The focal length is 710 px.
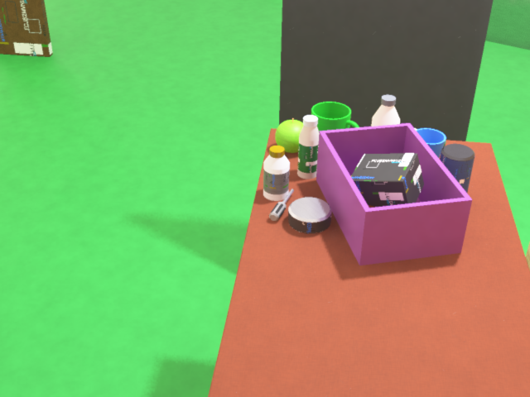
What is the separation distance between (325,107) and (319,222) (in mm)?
414

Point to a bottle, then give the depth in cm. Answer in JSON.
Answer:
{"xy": [308, 148], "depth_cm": 151.0}

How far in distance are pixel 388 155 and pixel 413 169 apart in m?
0.06

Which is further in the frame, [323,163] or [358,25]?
[358,25]

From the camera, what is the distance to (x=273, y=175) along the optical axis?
4.743ft

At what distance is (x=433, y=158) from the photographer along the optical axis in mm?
1396

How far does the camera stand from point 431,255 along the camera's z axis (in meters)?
1.33

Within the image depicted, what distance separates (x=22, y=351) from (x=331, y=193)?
1309 millimetres

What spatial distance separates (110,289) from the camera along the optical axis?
2.50m

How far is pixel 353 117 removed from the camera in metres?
2.08

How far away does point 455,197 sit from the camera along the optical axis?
1.32 m

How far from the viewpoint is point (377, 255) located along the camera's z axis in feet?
4.27

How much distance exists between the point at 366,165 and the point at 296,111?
74.1 centimetres

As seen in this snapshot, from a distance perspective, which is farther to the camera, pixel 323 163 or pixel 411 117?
pixel 411 117

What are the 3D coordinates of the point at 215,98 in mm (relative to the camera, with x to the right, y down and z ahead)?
(-262, -535, 3795)

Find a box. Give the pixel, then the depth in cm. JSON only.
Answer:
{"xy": [388, 179], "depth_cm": 131.9}

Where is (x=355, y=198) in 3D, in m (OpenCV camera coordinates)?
(0.164, 0.001, 1.287)

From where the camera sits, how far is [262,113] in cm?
364.9

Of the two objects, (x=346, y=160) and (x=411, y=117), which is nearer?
(x=346, y=160)
